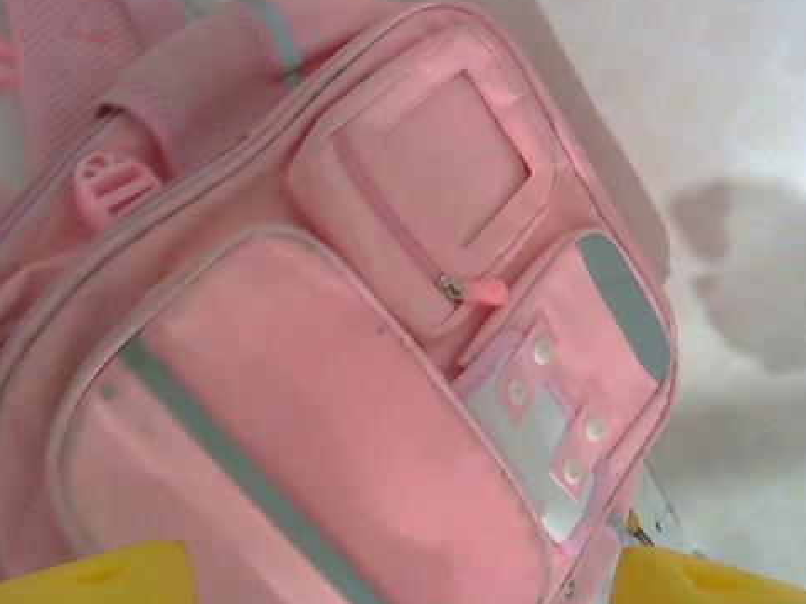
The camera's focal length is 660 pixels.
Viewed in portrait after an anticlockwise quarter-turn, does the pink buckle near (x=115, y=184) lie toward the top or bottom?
bottom
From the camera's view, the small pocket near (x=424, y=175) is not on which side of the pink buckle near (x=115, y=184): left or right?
left
